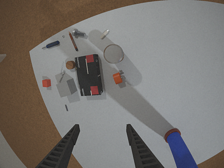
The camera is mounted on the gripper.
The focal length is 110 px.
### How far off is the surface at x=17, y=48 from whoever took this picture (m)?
1.177 metres from the camera.

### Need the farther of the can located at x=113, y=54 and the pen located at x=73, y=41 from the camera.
The pen is deeper.

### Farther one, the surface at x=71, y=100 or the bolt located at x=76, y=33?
The surface at x=71, y=100 is deeper.

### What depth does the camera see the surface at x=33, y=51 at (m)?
About 0.441 metres from the camera.

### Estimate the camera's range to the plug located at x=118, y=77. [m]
Somewhere near 0.377 metres.

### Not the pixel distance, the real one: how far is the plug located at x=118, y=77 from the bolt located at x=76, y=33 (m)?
0.242 metres or so.

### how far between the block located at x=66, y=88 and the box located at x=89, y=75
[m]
They're about 0.104 metres apart.

